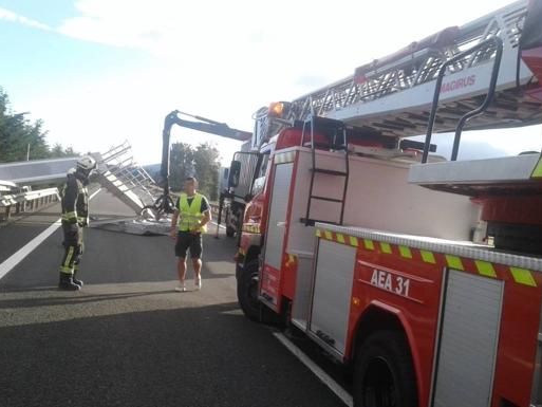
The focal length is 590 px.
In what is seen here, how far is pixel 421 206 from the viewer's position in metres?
6.93

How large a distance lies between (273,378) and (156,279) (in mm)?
4913

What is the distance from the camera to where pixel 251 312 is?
760 cm

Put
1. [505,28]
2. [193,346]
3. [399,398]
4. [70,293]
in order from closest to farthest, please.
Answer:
[399,398], [505,28], [193,346], [70,293]

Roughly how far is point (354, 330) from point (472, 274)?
1.52m

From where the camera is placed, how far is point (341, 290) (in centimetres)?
487

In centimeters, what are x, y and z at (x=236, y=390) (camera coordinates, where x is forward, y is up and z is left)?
(491, -156, 29)

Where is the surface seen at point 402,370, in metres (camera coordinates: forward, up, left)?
(3.76, -1.07, -0.84)

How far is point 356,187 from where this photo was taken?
6.63 m

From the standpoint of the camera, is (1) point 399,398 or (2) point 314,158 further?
(2) point 314,158

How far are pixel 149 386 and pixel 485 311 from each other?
2.87 m

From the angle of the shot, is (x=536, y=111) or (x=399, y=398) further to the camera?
(x=536, y=111)

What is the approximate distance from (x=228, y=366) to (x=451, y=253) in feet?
9.45

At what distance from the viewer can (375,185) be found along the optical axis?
6727 mm

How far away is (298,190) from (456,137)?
106 inches

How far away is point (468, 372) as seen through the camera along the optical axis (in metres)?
3.16

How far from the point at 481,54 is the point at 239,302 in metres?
4.51

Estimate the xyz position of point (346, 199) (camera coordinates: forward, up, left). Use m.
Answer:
(6.55, 0.05, -0.83)

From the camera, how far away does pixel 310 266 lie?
20.2 ft

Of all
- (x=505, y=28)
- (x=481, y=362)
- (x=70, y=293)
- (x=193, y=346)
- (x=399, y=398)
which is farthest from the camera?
(x=70, y=293)

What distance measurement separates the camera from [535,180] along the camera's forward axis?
2843 millimetres

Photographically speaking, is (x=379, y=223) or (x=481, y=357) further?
(x=379, y=223)

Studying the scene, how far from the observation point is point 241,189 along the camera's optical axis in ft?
50.9
